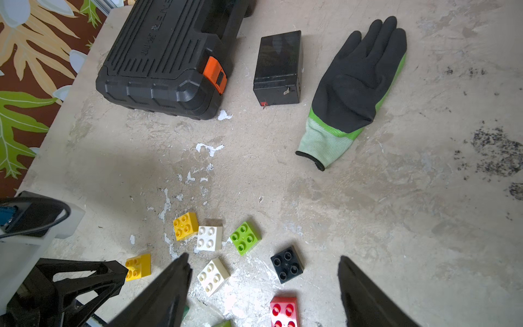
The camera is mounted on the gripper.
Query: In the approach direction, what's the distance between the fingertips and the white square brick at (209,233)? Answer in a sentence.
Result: The approach depth from the fingertips to the white square brick at (209,233) is about 14.0 cm.
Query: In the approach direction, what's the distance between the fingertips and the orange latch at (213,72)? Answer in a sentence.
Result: The approach depth from the fingertips to the orange latch at (213,72) is about 28.4 cm.
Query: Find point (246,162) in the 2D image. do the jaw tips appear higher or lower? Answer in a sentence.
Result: In the 2D image, the jaw tips appear lower than point (246,162).
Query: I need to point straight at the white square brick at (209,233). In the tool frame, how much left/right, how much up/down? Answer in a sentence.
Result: In the gripper's frame, pointing the fingers straight at the white square brick at (209,233) calls for a shift of 7.7 cm to the left and 12.4 cm down.
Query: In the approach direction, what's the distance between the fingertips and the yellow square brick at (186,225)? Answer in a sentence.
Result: The approach depth from the fingertips to the yellow square brick at (186,225) is about 15.7 cm.
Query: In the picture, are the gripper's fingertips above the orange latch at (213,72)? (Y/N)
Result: N.
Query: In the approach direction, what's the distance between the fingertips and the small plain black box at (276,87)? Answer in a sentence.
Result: The approach depth from the fingertips to the small plain black box at (276,87) is about 23.6 cm.
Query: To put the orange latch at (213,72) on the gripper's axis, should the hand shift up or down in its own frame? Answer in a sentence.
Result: For pointing at the orange latch at (213,72), the required vertical shift in the gripper's own frame is up.
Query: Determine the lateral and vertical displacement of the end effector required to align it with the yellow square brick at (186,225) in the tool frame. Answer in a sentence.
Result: The alignment correction needed for the yellow square brick at (186,225) in the tool frame is 12.0 cm to the left and 12.7 cm down.
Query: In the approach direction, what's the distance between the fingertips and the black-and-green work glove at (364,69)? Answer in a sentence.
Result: The approach depth from the fingertips to the black-and-green work glove at (364,69) is about 24.3 cm.
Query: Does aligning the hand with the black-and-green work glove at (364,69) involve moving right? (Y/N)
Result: Y
